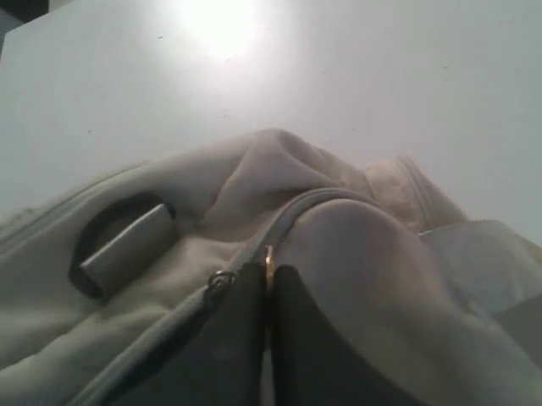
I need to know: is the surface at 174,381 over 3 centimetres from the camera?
Yes

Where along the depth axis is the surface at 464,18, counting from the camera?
Around 45.7 centimetres

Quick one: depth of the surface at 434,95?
Around 40.7 centimetres

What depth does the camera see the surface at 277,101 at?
Around 46.4 centimetres

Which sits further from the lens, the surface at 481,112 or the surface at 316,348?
The surface at 481,112

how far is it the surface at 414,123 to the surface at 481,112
Around 5.7 centimetres

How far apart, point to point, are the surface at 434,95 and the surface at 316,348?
Around 38.1 centimetres

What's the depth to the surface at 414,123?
Around 39.3 centimetres

